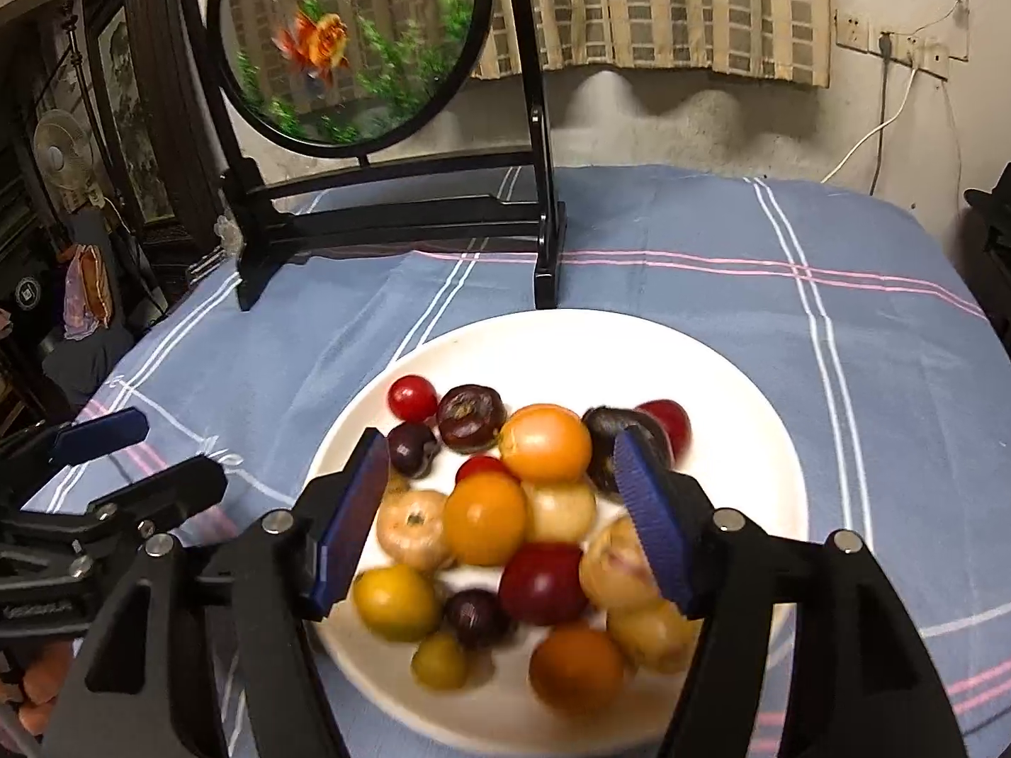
how far is it the blue checked tablecloth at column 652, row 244 to the dark purple fruit at column 472, row 418
Tell me briefly. Answer: 23.7 cm
between the white round plate and the blue checked tablecloth which is further from camera
Answer in a sentence. Answer: The farther one is the blue checked tablecloth.
Verify: width of the small red tomato > 5.9 cm? True or false? Answer: false
Give me the range from the camera to the small red tomato. Tell me briefly. Answer: 24.6 cm.
how far apart the pale yellowish fruit at column 413, row 529 and the orange at column 546, row 444
Tell me briefly. Answer: ~7.5 cm
From the camera, how far is the pale yellowish fruit at column 413, row 529? Tell me briefly. Answer: Around 18.2 cm.
